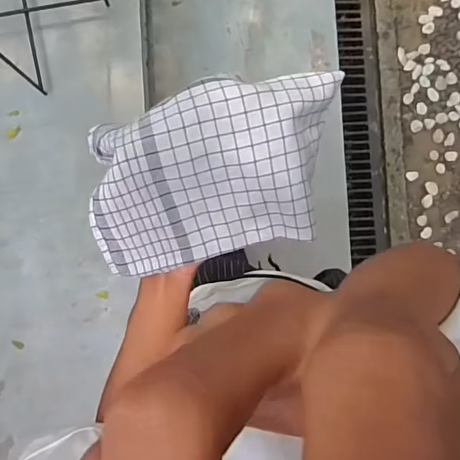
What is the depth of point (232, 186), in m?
0.360
